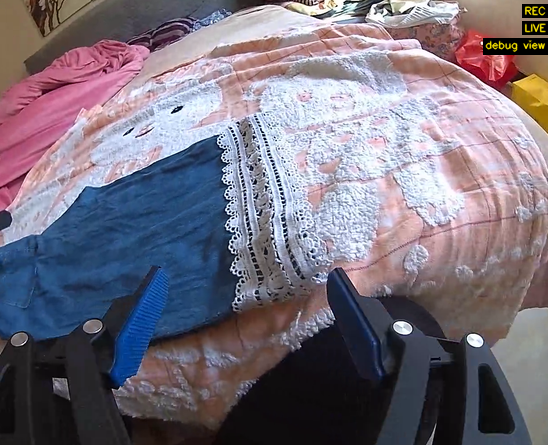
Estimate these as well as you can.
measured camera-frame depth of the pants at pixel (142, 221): 26.2 cm
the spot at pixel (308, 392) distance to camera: 14.4 cm
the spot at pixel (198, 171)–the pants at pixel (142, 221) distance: 8.0 cm
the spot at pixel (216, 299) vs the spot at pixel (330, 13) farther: the spot at pixel (330, 13)
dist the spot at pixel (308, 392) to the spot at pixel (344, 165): 17.8 cm
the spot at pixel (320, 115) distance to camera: 30.7 cm
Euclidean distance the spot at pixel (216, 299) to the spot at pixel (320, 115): 23.9 cm
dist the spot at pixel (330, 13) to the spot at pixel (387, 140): 157.8 cm
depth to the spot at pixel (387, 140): 24.2 cm
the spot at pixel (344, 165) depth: 22.7 cm
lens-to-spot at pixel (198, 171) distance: 27.6 cm
